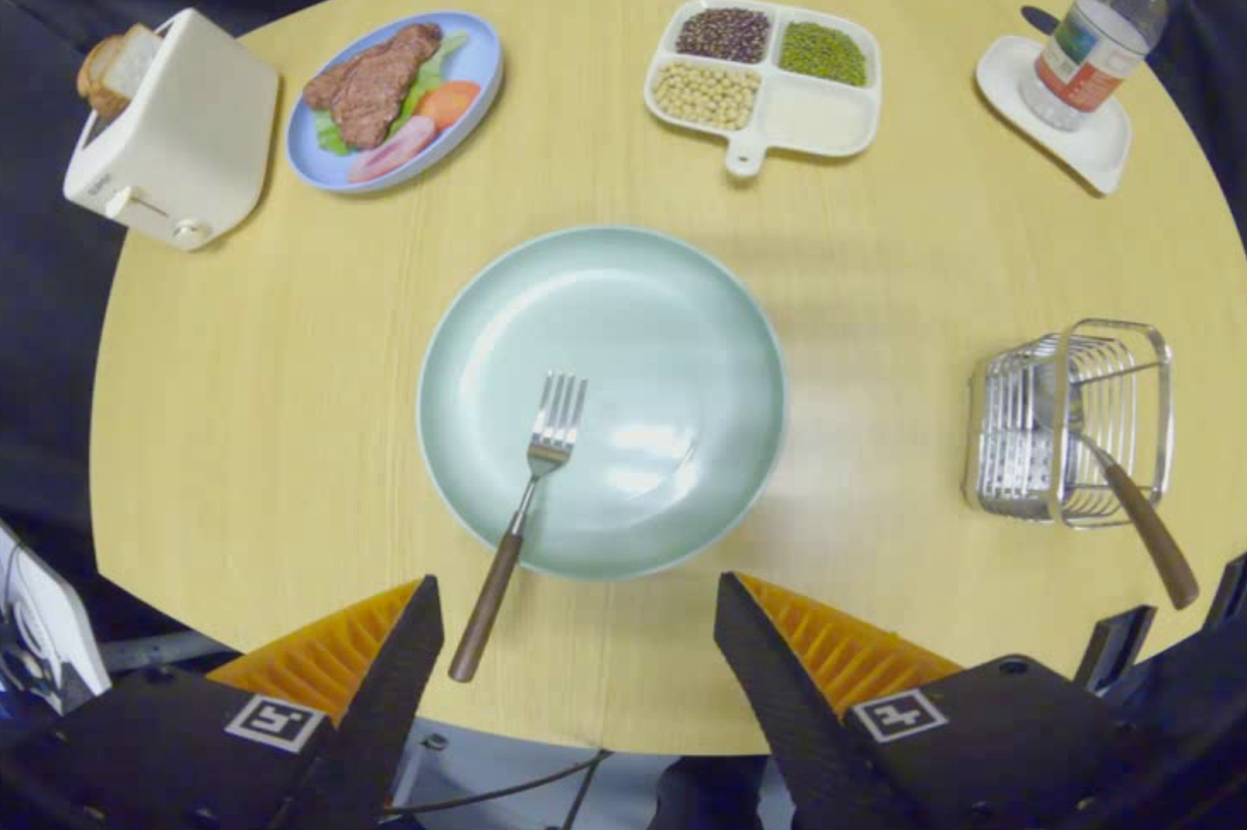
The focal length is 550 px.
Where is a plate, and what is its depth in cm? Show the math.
Pixel: (679, 303)
Opposite edges: (417, 403), (786, 403)
Size in the image = 786 - 417 = 369 px
True size ≈ 20.0 cm
Distance = focal length * true size / size in the image = 550 * 20.0 / 369 = 29.8 cm
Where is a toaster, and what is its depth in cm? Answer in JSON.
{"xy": [175, 132], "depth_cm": 28.4}
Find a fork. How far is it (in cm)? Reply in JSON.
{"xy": [525, 499], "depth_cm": 28.1}
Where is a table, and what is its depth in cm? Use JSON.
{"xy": [251, 405], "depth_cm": 35.4}
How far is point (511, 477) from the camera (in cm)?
29.6
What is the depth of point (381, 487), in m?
0.32
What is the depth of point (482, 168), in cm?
36.6
